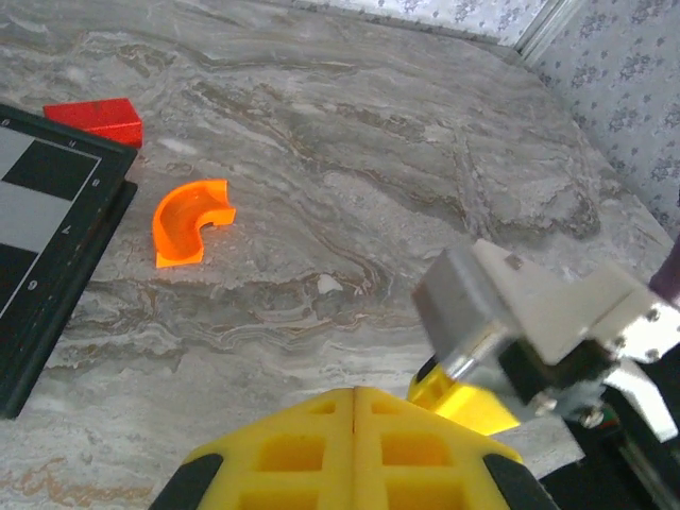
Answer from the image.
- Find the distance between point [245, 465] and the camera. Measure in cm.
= 6.1
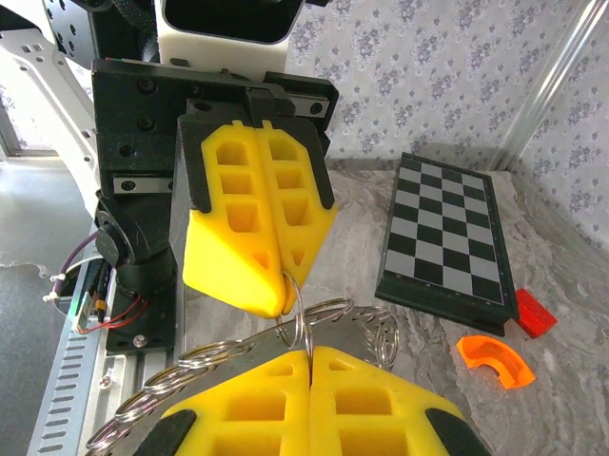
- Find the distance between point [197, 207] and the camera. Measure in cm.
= 11.1
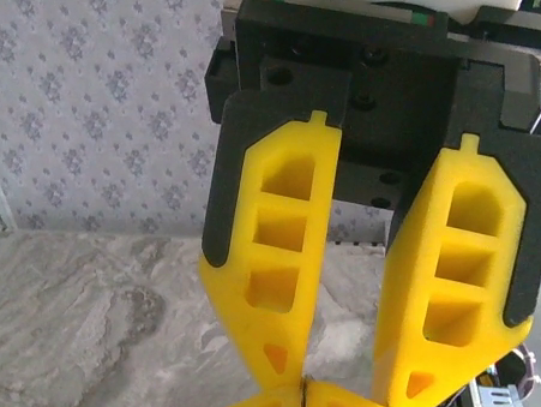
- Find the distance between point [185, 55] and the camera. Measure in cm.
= 72.7
